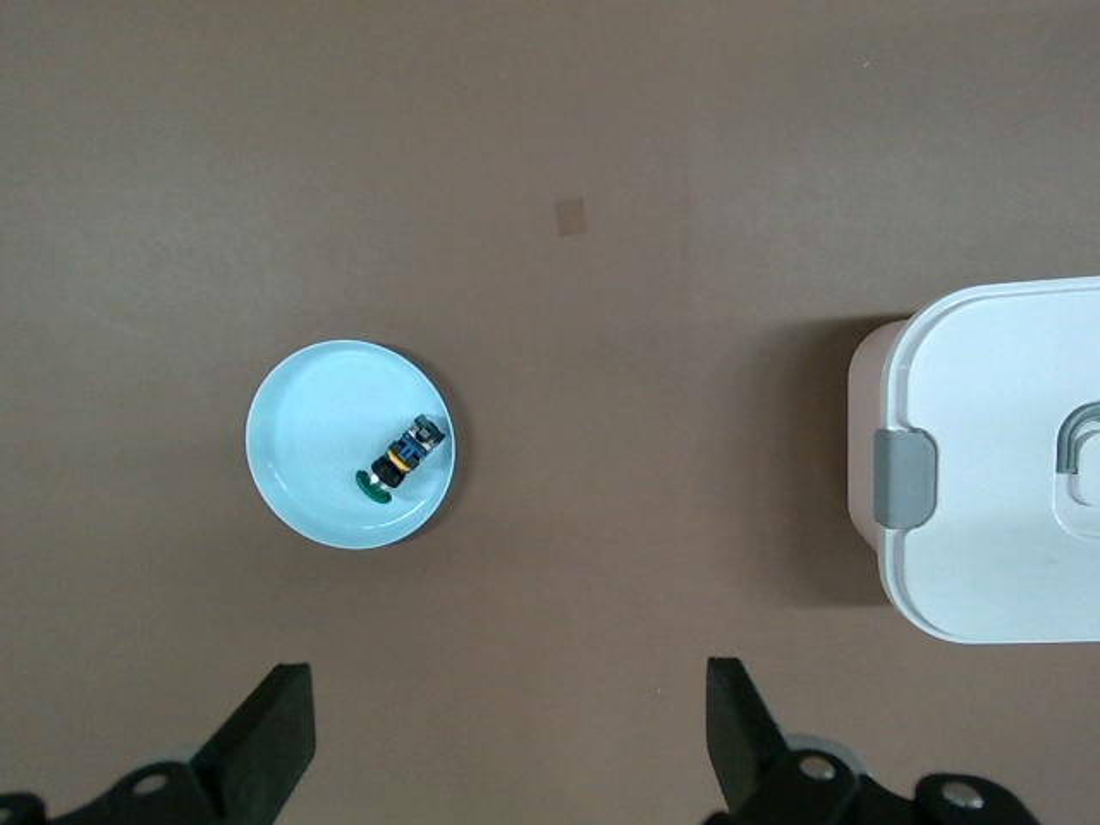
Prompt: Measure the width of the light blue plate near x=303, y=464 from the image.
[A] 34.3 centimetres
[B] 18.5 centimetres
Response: B

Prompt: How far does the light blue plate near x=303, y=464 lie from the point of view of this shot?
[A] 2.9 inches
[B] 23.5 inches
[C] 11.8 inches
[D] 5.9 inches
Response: B

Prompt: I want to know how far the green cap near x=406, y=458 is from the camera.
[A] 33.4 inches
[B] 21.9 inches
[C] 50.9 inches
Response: B

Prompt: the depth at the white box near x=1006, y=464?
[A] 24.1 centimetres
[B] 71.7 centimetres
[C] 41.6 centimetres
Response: C

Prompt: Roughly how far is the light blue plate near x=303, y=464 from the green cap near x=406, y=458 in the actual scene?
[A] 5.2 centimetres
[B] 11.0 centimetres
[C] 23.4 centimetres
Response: B

